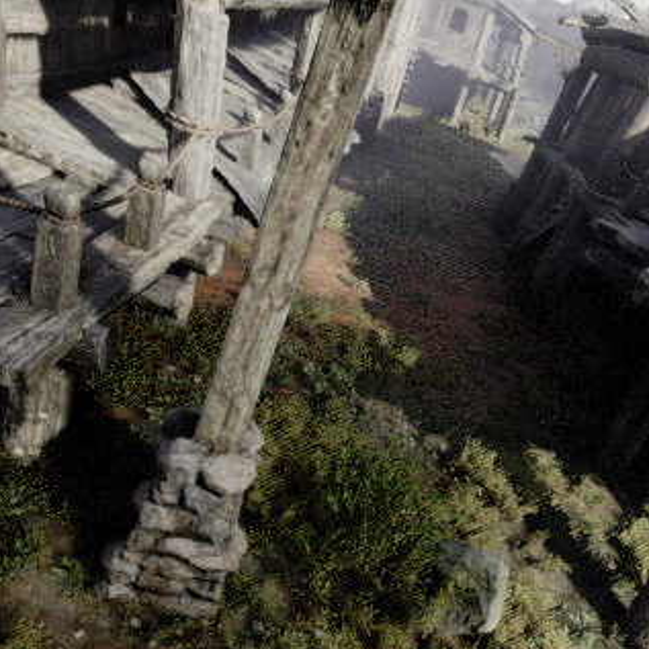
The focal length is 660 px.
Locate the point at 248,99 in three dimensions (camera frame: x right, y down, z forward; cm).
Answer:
(-108, -351, 1092)

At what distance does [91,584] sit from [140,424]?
1.65 m

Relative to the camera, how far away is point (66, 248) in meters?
4.53

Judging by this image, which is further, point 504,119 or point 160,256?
point 504,119

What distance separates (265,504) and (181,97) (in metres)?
3.69

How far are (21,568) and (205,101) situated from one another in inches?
162

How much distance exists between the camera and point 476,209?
1742cm

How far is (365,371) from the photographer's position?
7.78 meters

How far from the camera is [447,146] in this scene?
22.5 m

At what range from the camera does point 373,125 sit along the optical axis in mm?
19134

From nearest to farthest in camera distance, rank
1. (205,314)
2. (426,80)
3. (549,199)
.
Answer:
(205,314), (549,199), (426,80)

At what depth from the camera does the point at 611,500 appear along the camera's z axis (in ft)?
23.2

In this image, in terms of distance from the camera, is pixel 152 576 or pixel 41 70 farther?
pixel 41 70

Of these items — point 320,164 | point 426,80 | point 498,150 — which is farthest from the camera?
point 426,80

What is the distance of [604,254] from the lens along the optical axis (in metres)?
8.56

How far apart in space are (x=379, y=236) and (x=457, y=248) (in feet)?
7.24

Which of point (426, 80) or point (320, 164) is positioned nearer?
point (320, 164)

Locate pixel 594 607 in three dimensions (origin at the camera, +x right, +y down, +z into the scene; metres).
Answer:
(2.70, 2.84, 6.05)

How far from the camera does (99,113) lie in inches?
322

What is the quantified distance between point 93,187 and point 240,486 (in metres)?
3.77

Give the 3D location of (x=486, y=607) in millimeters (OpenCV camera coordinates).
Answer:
(1267, 2213, 4878)

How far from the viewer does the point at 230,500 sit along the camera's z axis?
14.0 feet

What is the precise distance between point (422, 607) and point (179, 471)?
2017mm
